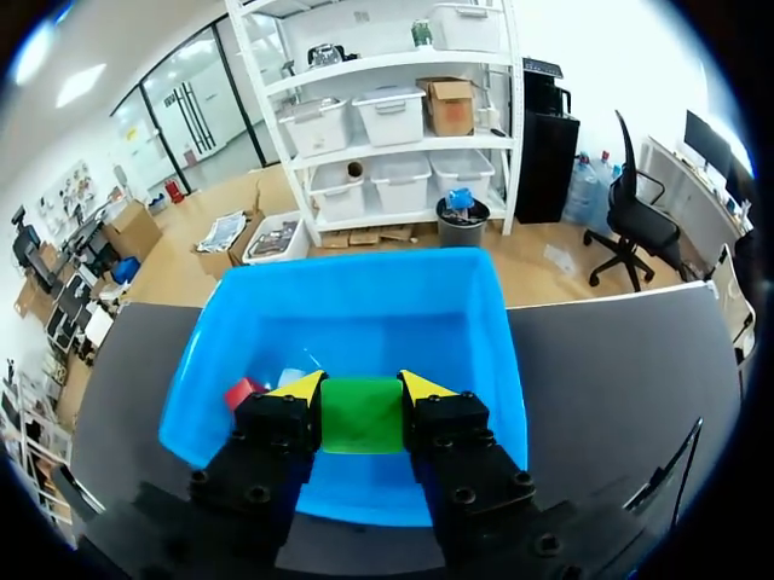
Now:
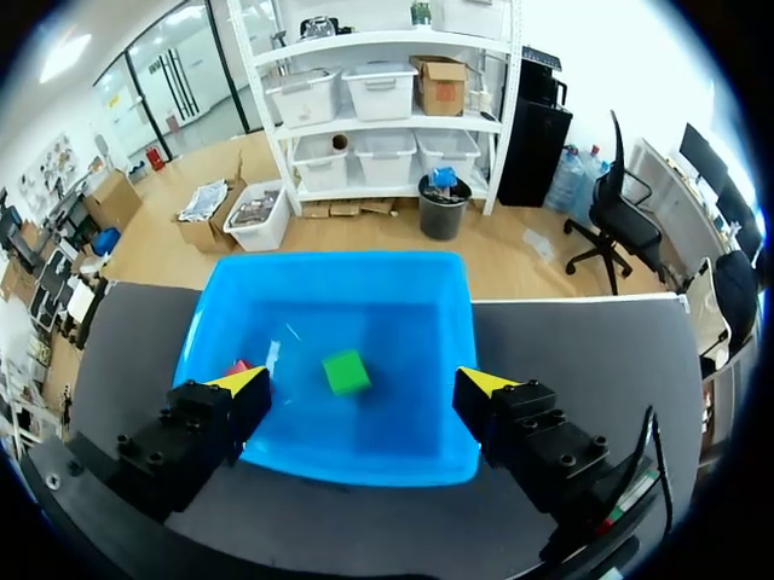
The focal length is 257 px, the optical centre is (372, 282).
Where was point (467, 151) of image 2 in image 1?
[481, 170]
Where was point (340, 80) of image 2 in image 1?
[351, 106]
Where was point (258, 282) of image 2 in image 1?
[268, 296]
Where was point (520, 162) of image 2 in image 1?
[535, 177]
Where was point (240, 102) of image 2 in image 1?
[255, 136]
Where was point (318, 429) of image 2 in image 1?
[333, 457]
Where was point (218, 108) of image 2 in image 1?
[234, 142]
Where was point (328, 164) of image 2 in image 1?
[345, 193]
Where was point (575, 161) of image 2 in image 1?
[587, 169]
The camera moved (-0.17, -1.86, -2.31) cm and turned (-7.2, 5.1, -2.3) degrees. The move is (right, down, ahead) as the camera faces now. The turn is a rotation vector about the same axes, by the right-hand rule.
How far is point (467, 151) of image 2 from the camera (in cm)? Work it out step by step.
Same point in image 1: (481, 170)
Lens distortion: too large to triangulate
Depth by eye ≈ 112.2 cm
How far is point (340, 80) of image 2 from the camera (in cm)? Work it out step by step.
Same point in image 1: (351, 106)
Lens distortion: too large to triangulate
Depth by eye ≈ 88.1 cm
